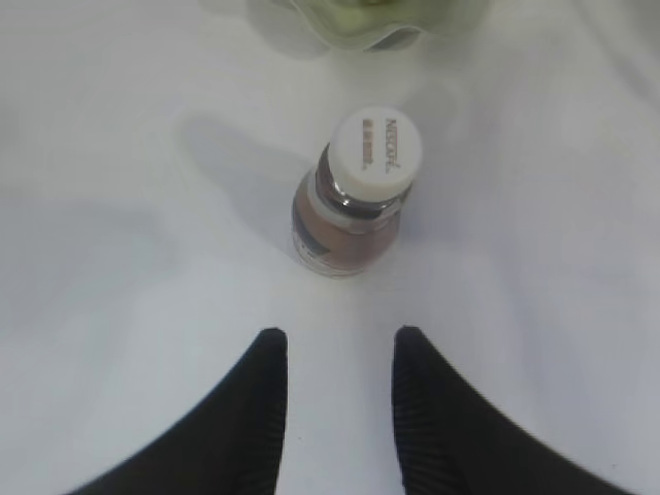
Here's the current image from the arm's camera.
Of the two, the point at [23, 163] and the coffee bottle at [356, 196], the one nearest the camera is the coffee bottle at [356, 196].
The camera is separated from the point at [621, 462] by 12.5 inches.
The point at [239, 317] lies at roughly 12.5 inches from the camera.
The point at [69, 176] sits 13.0 inches from the camera.
